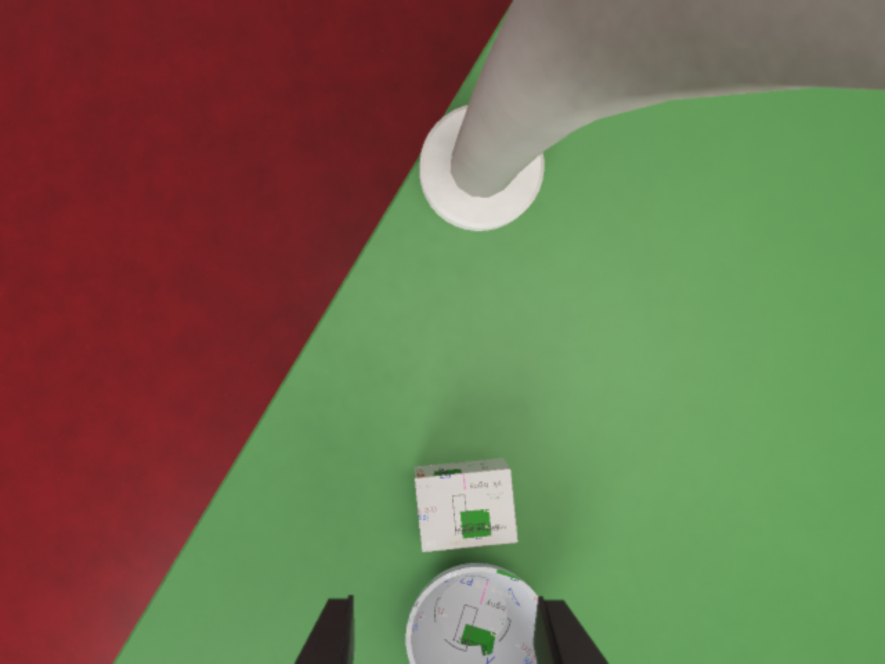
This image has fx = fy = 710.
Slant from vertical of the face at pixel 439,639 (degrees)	38°
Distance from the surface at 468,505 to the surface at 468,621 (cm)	10.3cm
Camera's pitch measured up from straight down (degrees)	3°
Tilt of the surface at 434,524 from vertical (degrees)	90°
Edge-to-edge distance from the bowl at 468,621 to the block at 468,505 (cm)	1.1cm
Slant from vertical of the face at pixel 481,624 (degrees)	90°
